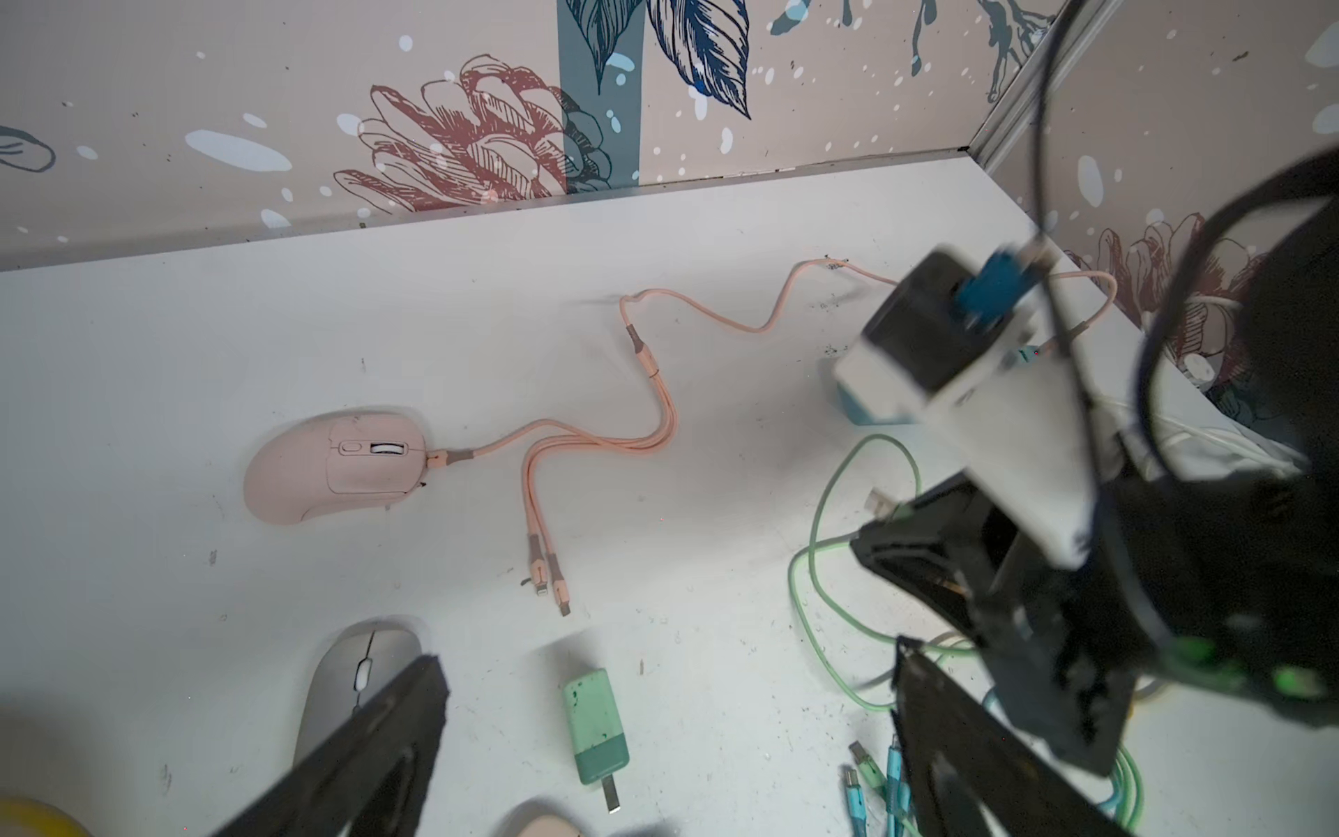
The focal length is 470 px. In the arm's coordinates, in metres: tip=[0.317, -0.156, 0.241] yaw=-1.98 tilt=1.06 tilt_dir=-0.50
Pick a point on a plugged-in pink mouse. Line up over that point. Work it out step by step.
Plugged-in pink mouse: at (332, 467)
Going straight down, the gripper lands at: (606, 715)
Gap right in the image ≈ -0.181 m
Gap up in the image ≈ 0.124 m
Image right, in the arm's axes = (cos(yaw), sin(yaw)) = (cos(-1.98), sin(-1.98)) = (-0.398, -0.917)
Image up, in the arm's axes = (-sin(yaw), cos(yaw)) = (0.917, -0.398)
Move = gap right * image right + gap up * image up = -0.181 * (-0.398, -0.917) + 0.124 * (0.917, -0.398) = (0.186, 0.117) m
Goal = tip + move = (0.317, -0.156) + (0.186, 0.117) = (0.503, -0.039) m
Distance to move = sqrt(0.186^2 + 0.117^2) = 0.220 m
Lined up to begin with (within 0.02 m)? 0.220 >= 0.02, so no
